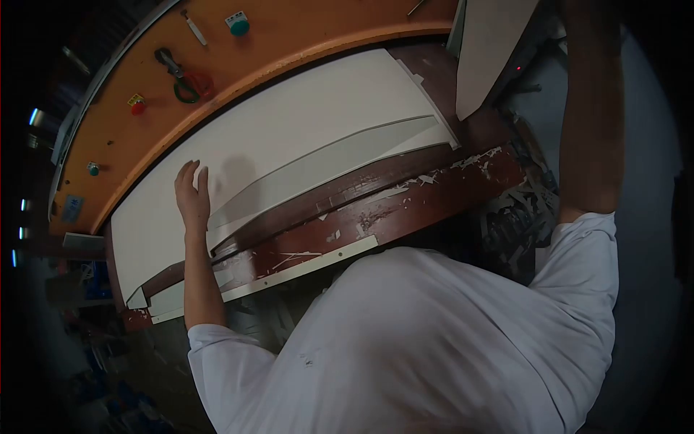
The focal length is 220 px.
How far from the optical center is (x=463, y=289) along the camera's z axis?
0.24 meters

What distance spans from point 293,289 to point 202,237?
111.7 centimetres

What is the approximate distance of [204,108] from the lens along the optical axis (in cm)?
41.4

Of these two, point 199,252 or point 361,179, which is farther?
point 361,179

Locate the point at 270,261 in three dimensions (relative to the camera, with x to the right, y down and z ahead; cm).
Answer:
(-18.1, 7.6, 47.1)

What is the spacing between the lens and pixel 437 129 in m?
0.42

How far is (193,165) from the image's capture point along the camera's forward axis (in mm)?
360

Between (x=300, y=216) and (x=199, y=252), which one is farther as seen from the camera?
(x=300, y=216)

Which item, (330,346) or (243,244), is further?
(243,244)

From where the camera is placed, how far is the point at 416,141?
0.42 metres

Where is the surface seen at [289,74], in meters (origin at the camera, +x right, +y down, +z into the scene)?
(-0.154, -0.382, 0.443)

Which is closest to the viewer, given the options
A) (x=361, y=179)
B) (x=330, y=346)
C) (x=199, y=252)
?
(x=330, y=346)

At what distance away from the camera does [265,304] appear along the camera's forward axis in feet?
4.71

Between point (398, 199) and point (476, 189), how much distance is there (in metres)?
0.19

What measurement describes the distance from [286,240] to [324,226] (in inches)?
3.52

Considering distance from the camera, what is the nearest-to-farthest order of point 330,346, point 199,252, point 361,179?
point 330,346, point 199,252, point 361,179

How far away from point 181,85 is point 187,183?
0.844 ft

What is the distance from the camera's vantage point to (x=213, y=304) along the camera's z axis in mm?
324

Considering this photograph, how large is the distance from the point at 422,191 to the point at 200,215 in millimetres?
450

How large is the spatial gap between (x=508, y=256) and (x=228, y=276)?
101.8 cm

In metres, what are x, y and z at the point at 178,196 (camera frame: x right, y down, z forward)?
(-0.341, -0.061, 0.337)

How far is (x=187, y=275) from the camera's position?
1.010ft

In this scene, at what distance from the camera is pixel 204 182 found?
362 mm
